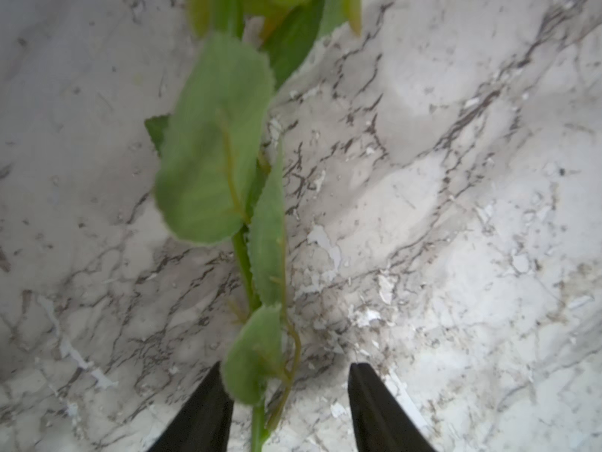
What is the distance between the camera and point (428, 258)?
106 millimetres

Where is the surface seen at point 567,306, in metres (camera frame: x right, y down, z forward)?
(0.114, 0.033, 0.113)

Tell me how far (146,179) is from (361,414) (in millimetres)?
106

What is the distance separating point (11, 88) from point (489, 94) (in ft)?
0.579

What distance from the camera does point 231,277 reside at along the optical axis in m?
0.100

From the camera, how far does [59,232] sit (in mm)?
93

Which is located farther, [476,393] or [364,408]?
[476,393]

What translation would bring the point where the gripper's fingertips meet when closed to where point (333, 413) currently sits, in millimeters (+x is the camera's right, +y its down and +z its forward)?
(18, 24, 15)

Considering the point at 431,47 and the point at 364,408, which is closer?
the point at 364,408

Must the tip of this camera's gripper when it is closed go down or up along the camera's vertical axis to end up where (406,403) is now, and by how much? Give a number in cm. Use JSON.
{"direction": "down", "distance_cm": 2.0}

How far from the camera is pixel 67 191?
0.092 meters

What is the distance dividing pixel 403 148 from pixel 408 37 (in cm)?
3.7

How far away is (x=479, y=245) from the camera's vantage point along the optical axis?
10.7 cm

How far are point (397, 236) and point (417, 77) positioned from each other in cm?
5.7

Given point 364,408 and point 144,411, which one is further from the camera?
point 144,411

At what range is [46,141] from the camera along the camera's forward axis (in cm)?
9.0

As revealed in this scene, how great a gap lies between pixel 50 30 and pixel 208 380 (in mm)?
125

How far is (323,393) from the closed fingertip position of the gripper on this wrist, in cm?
2.4

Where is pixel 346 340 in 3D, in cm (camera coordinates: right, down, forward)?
(1.9, 4.5, 10.6)

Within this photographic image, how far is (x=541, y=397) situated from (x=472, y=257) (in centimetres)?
7.1

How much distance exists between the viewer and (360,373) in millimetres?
85

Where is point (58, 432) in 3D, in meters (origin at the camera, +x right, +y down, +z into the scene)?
(-0.101, 0.081, 0.100)

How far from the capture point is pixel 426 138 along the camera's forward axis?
0.101m

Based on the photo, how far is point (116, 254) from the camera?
0.313 feet

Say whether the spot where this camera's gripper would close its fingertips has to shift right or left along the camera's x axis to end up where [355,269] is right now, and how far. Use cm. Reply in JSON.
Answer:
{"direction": "right", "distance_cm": 2.6}
